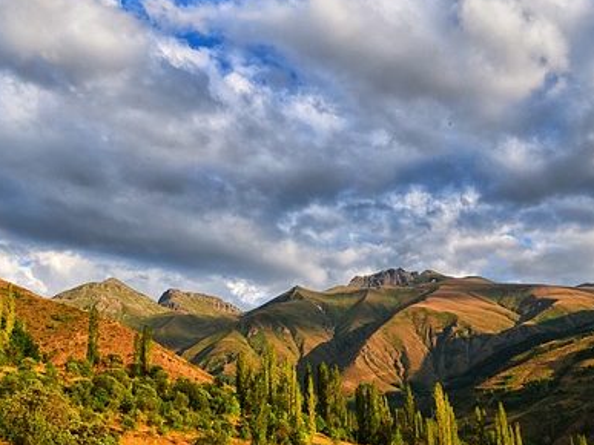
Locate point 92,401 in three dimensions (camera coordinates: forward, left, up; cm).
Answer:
(7449, 2404, -2115)

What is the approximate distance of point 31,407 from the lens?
179 feet

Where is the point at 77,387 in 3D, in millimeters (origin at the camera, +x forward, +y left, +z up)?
(76774, 26615, -20086)

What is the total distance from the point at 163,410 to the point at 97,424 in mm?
15971

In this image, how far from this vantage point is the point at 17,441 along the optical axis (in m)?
51.1

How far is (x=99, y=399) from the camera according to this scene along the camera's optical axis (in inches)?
2974

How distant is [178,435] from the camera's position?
251ft

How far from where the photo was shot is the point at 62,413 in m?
56.6

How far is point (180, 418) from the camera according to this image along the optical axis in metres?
80.4

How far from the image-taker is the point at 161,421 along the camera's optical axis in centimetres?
7738

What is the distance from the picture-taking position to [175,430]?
77.5m

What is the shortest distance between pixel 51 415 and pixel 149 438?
18.9 metres

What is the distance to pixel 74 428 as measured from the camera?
57894 millimetres

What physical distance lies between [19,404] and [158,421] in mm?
25202

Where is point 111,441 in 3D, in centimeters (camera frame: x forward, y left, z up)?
(6010, 1766, -2090)
